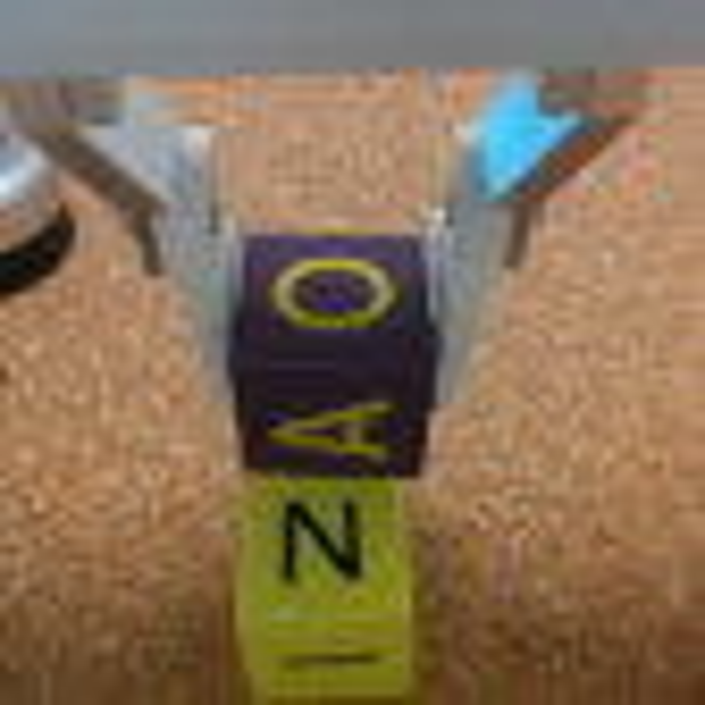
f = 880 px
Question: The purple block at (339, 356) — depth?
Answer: About 0.175 m.

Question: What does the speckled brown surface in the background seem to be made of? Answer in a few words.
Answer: Cork

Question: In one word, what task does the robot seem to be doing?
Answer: Stacking

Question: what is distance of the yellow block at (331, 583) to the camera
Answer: About 0.174 m.

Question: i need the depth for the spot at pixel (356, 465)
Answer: About 0.201 m.

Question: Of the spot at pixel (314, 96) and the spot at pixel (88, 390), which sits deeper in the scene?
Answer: The spot at pixel (314, 96).

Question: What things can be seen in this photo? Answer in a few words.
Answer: Two lettered blocks, gripper fingers, part of a rounded silvery object

